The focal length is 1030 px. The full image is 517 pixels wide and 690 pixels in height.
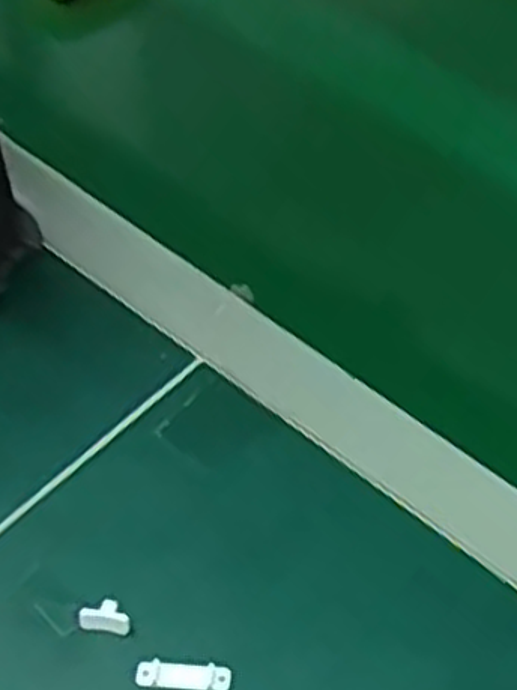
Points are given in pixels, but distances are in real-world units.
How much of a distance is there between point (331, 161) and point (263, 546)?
0.838m

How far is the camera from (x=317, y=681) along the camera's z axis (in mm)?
403

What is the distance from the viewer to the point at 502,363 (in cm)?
129.0

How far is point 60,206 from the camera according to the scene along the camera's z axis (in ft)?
1.902

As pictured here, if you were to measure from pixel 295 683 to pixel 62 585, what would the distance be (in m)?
0.109

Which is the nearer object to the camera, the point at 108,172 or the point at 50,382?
the point at 50,382

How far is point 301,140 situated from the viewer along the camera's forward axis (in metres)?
1.172

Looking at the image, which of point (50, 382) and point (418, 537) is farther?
point (50, 382)

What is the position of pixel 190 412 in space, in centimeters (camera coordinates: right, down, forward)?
(-3.2, 3.2, 49.4)

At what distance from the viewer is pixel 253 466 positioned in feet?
1.541

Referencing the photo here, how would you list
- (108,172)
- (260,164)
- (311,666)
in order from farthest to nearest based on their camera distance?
(260,164)
(108,172)
(311,666)

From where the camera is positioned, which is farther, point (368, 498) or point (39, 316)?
point (39, 316)

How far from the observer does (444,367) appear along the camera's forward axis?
1354 mm

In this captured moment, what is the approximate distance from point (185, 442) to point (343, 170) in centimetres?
79.4

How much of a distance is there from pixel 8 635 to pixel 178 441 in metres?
0.116

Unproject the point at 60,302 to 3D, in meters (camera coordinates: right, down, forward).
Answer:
(-0.098, -0.020, 0.531)

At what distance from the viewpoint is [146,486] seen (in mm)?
470

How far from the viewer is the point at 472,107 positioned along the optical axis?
1124mm

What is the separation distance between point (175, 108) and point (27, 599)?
70.8 centimetres

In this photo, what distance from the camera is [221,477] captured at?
1.541 ft

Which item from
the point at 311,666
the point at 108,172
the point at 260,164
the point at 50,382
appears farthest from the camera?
the point at 260,164

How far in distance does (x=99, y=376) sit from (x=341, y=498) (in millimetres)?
133

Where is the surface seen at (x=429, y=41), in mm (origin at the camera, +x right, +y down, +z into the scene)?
(175, -309, 1073)
